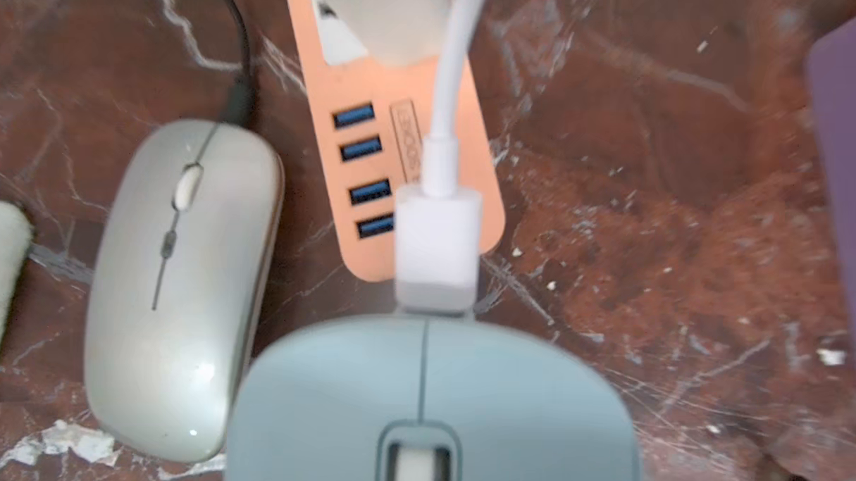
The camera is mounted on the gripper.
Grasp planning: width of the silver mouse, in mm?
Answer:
~57 mm
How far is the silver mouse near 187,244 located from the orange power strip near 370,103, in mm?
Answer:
~73 mm
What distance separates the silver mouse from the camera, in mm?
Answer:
~152 mm
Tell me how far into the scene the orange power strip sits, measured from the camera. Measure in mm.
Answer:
~141 mm
